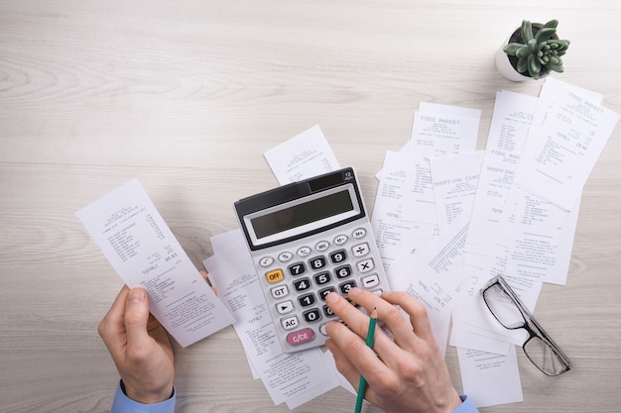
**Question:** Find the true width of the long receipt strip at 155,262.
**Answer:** I'd say 7.1 cm.

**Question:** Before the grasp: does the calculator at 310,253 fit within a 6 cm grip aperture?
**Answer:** no

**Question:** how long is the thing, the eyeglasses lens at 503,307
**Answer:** Approximately 5.7 cm.

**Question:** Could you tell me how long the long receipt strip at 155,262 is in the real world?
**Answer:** 18.8 cm.

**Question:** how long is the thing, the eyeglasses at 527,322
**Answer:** I'd put the eyeglasses at 527,322 at 13.6 cm.

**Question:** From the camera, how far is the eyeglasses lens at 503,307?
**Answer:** It's roughly 67.6 cm from the lens.

